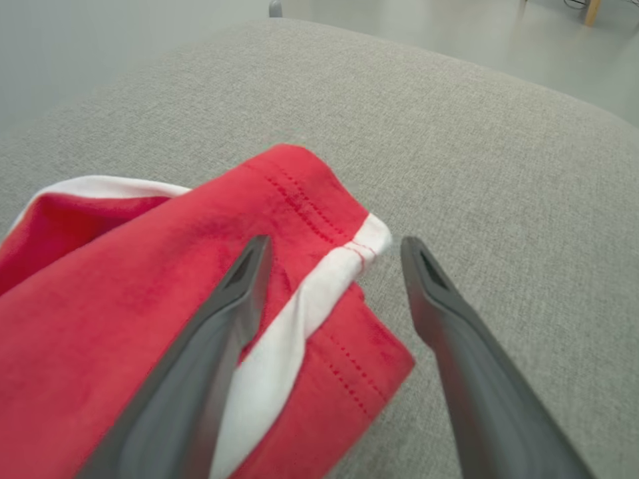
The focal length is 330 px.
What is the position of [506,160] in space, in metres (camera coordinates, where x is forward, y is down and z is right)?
(0.214, -0.053, 0.126)

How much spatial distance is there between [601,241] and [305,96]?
219 millimetres

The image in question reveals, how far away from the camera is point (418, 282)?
0.084 metres

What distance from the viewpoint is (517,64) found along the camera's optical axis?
122.9cm

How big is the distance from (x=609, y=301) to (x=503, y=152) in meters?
0.112

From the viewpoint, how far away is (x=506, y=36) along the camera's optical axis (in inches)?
54.48

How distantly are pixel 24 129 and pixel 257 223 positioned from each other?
24.9cm

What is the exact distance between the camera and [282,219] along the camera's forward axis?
4.25 inches

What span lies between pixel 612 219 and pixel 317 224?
20.1cm

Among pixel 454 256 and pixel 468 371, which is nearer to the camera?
pixel 468 371

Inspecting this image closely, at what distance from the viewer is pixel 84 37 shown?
1.588 ft

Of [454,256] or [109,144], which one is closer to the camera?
[454,256]

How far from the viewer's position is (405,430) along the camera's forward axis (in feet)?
0.380

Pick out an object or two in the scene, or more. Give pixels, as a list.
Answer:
- garment [101, 299]

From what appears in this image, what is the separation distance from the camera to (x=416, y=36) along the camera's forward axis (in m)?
1.389

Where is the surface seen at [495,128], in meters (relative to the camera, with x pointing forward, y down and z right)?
(0.236, -0.083, 0.131)

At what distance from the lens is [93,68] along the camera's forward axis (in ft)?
1.682

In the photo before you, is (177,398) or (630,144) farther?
(630,144)
